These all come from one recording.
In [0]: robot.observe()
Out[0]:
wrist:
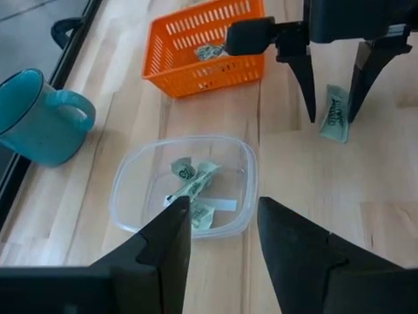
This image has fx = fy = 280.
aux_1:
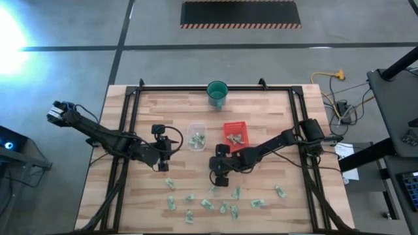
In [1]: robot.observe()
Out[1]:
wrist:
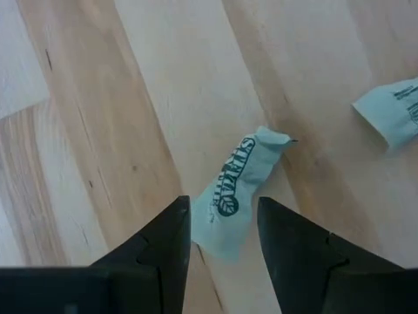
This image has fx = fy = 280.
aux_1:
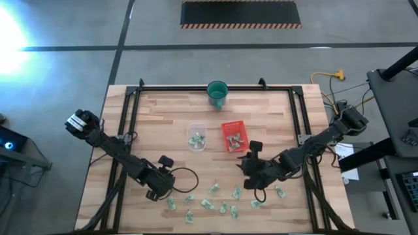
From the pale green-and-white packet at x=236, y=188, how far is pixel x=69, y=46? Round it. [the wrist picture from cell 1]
4 inches
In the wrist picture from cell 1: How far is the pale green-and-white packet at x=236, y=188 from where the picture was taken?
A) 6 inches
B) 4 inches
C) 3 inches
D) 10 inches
B
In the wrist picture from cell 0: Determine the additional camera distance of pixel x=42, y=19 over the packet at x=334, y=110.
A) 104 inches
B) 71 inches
A
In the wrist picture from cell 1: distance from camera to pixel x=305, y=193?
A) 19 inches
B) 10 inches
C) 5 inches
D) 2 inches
C
